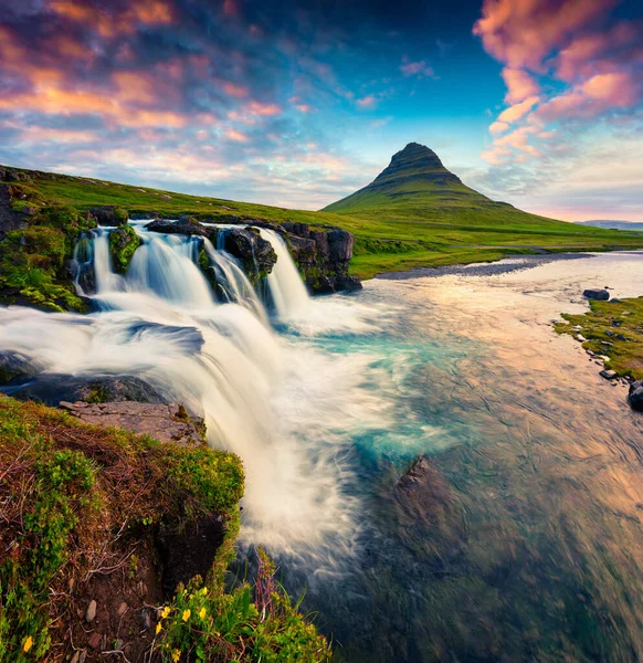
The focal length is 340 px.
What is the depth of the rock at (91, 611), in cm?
342.6
